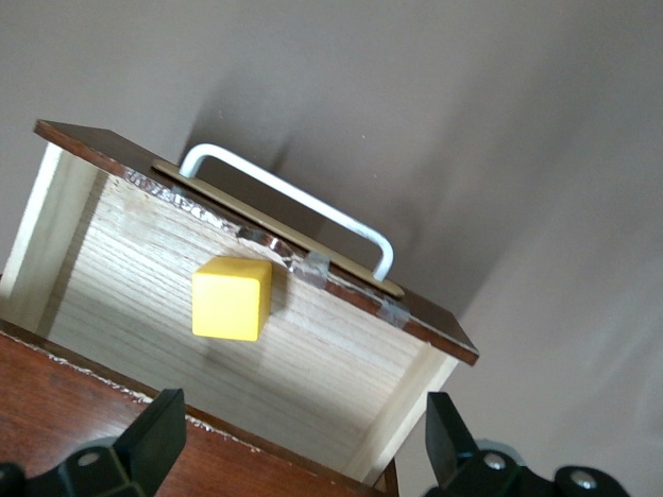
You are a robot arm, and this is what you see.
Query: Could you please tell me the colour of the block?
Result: The block is yellow.
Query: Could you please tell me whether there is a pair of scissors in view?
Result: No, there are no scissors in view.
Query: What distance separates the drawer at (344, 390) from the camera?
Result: around 367 millimetres
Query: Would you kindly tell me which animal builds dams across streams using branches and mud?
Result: Beavers build dams across streams using branches and mud.
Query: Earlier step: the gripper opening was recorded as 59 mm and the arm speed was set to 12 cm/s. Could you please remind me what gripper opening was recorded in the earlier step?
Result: 59 mm
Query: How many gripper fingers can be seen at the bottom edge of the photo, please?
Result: Two gripper fingers
